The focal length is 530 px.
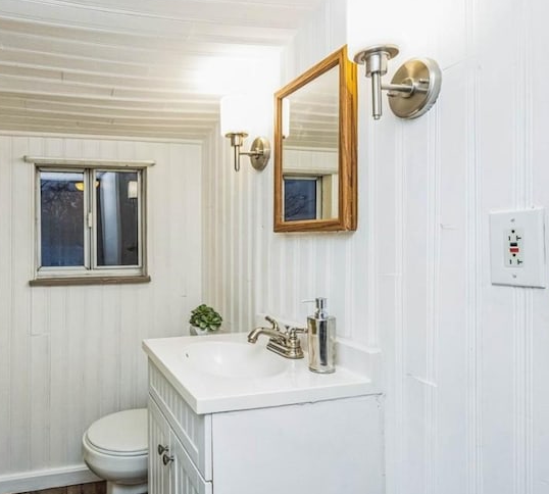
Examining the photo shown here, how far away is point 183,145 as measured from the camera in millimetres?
3220

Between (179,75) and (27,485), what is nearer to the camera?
(179,75)

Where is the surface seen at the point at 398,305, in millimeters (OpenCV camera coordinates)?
(296, 140, 1269)

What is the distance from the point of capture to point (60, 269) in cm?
309

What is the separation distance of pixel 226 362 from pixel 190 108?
4.31ft

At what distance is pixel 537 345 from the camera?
88cm

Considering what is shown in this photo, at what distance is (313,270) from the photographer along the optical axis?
1.71 metres

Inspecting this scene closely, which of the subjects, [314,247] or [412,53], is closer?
[412,53]

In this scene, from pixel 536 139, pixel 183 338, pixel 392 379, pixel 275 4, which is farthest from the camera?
pixel 183 338

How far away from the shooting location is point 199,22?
1.68 meters

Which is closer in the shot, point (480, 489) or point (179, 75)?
point (480, 489)

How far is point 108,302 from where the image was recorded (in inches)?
123

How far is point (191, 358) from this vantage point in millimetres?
1745

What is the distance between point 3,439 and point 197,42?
2.40 metres

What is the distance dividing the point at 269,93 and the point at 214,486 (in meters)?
1.41

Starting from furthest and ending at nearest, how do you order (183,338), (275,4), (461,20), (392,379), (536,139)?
(183,338)
(275,4)
(392,379)
(461,20)
(536,139)

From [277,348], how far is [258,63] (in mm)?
1105

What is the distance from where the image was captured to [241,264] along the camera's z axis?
8.06 feet

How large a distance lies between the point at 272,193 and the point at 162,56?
2.11ft

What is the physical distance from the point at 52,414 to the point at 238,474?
2208 millimetres

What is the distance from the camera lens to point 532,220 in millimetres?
882

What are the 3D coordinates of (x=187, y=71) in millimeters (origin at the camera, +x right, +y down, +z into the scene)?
(-346, -694, 2100)

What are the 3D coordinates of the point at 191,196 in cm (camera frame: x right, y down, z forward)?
(-51, -31, 326)
